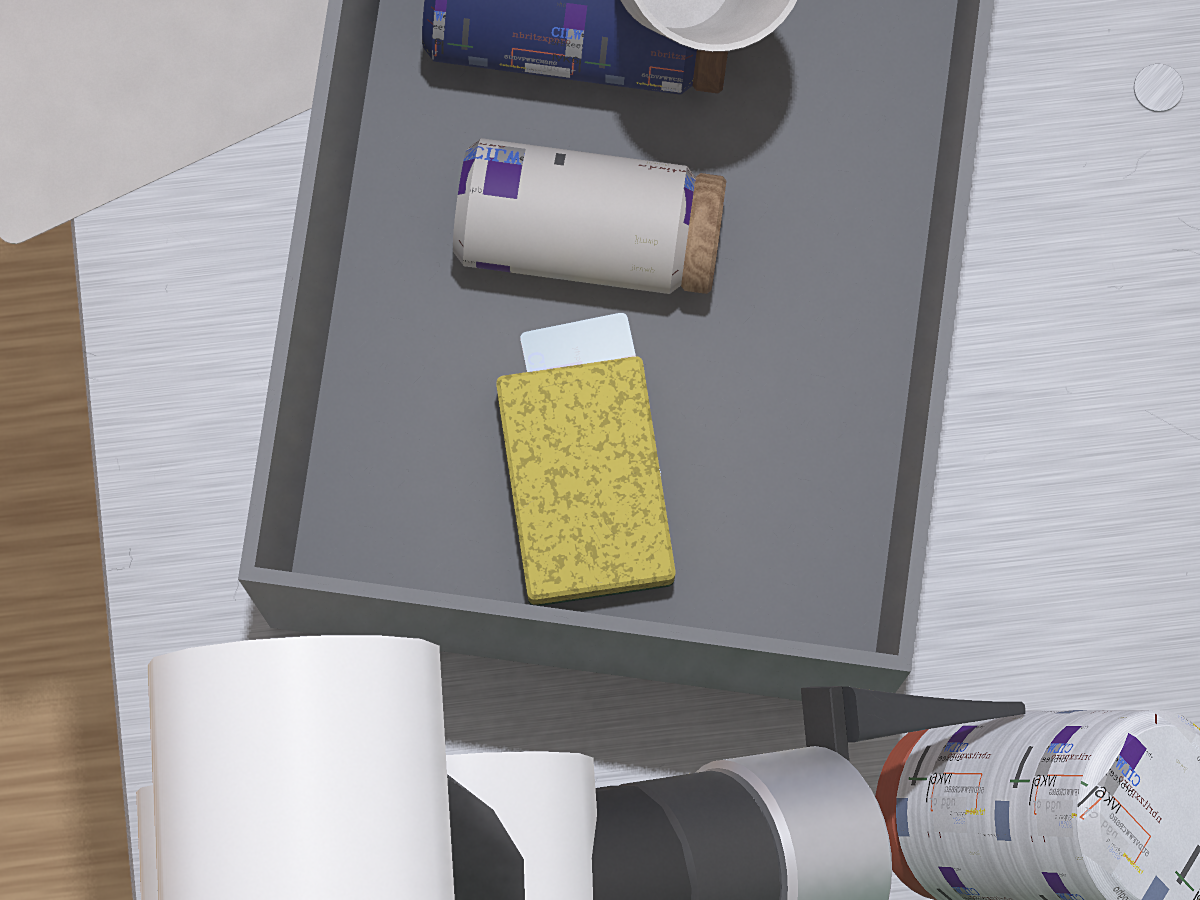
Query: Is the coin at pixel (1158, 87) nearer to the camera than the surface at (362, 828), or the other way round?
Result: the surface at (362, 828)
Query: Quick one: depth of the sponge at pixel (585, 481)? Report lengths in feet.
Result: 5.8 ft
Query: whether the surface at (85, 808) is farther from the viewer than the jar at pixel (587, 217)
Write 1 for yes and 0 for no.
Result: 1
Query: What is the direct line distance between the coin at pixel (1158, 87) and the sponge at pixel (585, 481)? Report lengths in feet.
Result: 1.2 ft
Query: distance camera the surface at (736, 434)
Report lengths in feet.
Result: 5.9 ft
